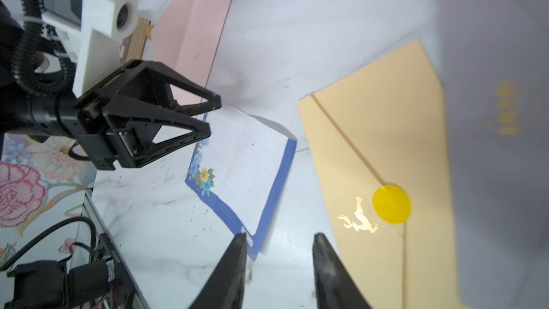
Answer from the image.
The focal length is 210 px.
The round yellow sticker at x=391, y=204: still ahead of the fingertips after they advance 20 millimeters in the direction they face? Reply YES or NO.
YES
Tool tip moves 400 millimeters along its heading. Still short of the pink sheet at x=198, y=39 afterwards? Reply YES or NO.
NO
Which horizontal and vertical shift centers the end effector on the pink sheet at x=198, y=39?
134 millimeters to the left, 61 millimeters up
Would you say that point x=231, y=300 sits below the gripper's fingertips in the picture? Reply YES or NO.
YES
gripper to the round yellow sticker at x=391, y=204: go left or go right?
right
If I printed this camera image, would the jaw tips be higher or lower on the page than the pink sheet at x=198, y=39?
lower
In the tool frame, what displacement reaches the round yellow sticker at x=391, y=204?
84 millimeters to the right, 28 millimeters down, 53 millimeters forward
